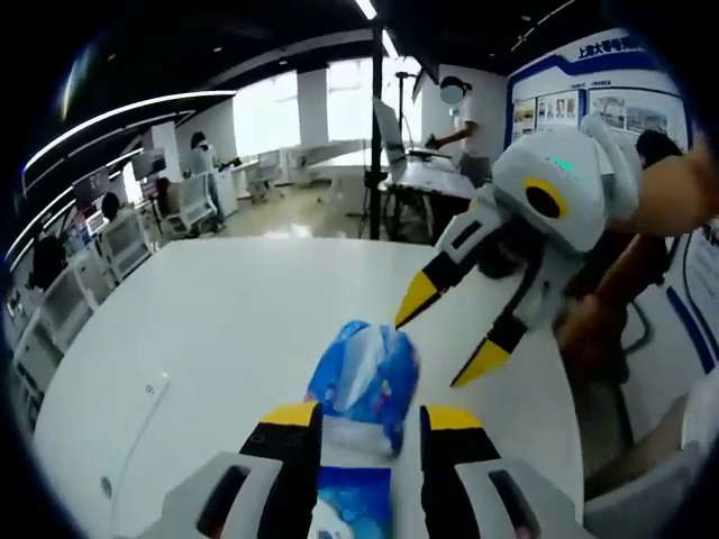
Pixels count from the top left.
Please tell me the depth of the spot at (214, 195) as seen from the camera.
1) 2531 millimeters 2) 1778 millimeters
1) 2531 millimeters

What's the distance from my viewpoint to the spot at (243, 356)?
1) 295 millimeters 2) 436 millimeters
1) 295 millimeters

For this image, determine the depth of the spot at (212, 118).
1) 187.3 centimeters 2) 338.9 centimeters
2) 338.9 centimeters

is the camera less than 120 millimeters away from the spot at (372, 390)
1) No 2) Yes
1) No

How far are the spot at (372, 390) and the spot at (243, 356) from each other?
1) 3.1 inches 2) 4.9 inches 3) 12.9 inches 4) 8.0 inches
4) 8.0 inches

